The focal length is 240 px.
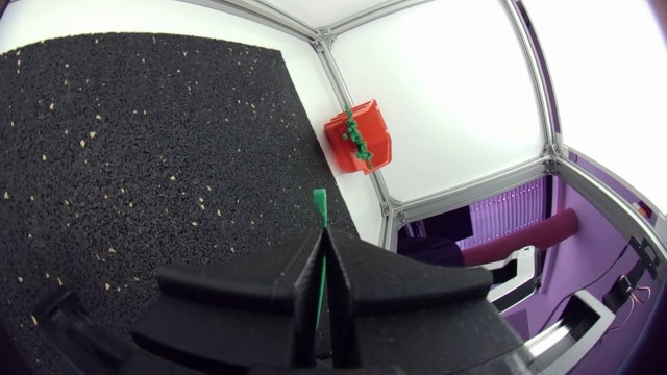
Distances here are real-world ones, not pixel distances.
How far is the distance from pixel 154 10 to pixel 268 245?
0.323m

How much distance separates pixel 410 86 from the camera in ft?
2.421

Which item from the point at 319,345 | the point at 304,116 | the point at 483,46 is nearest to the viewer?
the point at 319,345

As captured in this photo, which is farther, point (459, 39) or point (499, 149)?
point (499, 149)

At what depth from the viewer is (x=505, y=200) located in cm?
225.1

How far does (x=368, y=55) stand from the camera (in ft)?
2.430

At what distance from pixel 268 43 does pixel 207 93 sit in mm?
273

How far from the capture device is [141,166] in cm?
14.6

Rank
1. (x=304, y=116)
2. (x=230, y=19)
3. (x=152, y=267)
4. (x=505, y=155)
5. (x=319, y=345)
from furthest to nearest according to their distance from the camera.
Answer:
1. (x=505, y=155)
2. (x=304, y=116)
3. (x=230, y=19)
4. (x=319, y=345)
5. (x=152, y=267)

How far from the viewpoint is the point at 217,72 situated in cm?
25.9

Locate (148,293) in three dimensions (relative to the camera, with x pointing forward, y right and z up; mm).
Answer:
(118, -126, -89)

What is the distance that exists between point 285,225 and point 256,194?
0.197ft

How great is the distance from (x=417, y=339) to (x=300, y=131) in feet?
1.341

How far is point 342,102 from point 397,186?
0.380 metres

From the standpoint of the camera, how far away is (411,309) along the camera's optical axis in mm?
36

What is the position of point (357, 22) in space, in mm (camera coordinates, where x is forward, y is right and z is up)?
(684, 116, 500)

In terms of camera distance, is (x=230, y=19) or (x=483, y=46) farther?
(x=483, y=46)

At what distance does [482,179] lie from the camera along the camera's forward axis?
748mm

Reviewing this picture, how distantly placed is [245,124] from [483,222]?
3071 mm

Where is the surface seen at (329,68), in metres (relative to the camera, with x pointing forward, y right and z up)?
(0.765, 0.021, 0.352)

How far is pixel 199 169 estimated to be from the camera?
0.666ft

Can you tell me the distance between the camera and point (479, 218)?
7.945 ft

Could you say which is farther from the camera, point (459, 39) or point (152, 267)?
point (459, 39)
